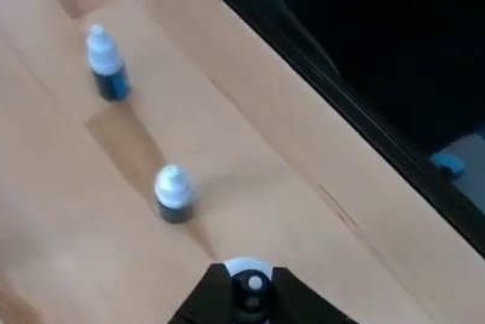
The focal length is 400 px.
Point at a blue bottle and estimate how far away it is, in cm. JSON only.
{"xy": [106, 62], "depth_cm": 21.1}
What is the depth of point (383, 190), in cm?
23.4
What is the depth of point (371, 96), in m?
0.25
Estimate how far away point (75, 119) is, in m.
0.24
